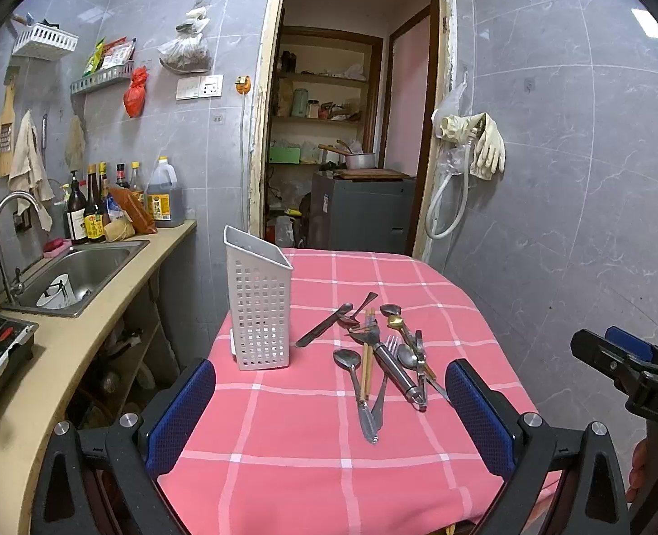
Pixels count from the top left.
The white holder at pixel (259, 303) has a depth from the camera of 311 millimeters.
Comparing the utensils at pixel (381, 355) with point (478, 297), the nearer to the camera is the utensils at pixel (381, 355).
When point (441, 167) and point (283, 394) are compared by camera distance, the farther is point (441, 167).
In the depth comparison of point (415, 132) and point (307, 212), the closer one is point (415, 132).
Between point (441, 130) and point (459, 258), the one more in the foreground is point (441, 130).
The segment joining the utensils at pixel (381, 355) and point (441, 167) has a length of 815 millimeters.
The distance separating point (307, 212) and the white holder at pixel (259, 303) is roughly 1695 millimeters.
